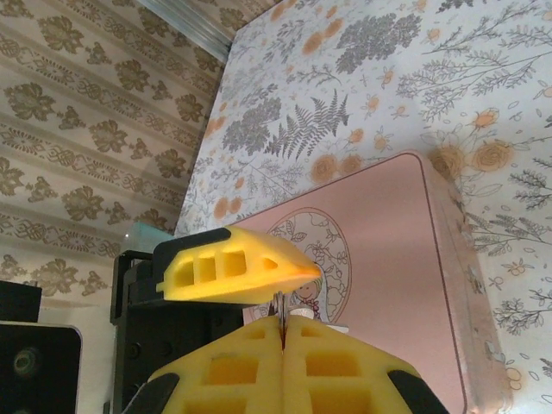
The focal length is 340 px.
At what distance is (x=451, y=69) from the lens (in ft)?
1.118

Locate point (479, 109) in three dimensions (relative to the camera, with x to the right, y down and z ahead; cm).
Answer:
(18.5, -9.0, 30.6)

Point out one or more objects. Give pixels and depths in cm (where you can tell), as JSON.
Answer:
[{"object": "tin", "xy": [388, 259], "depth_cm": 23.0}, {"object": "key", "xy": [282, 304]}]

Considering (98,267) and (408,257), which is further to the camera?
(98,267)

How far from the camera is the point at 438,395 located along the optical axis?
7.16 inches

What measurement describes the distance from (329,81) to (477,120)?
0.737 feet

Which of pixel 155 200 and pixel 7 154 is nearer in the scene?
pixel 7 154

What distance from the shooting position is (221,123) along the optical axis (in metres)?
0.673

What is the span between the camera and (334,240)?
26.9 cm

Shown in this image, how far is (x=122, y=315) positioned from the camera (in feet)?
0.489

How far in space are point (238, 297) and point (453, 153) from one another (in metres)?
0.261

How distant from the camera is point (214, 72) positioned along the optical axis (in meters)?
0.828

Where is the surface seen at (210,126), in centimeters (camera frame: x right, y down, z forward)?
(-14.4, -16.9, 70.9)

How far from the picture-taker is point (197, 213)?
0.625 meters

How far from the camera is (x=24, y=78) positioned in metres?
0.575

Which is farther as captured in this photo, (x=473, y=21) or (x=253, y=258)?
(x=473, y=21)

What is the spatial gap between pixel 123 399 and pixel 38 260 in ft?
1.891

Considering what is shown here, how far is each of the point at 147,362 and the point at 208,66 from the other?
795 millimetres
